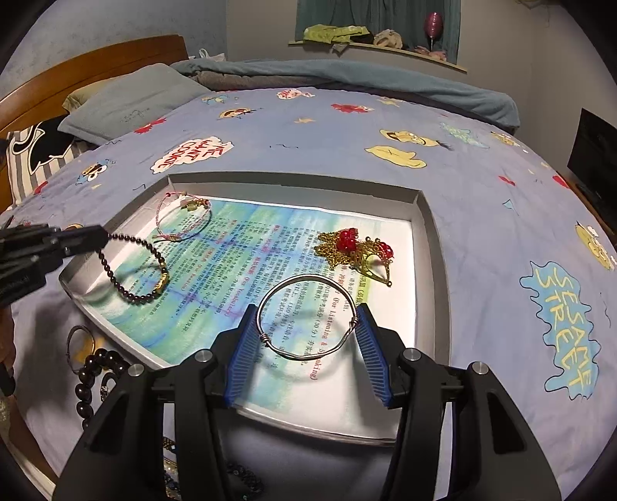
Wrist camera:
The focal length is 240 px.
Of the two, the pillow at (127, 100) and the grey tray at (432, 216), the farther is the pillow.
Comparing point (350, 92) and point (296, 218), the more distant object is point (350, 92).
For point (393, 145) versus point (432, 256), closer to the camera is point (432, 256).
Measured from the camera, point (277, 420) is 7.3 cm away.
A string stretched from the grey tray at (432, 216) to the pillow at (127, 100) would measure 108.9 cm.
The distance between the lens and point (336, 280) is 16.6 cm.
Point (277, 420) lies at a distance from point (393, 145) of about 42.9 cm.
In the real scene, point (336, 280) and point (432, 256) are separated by 6.9 cm, point to point.
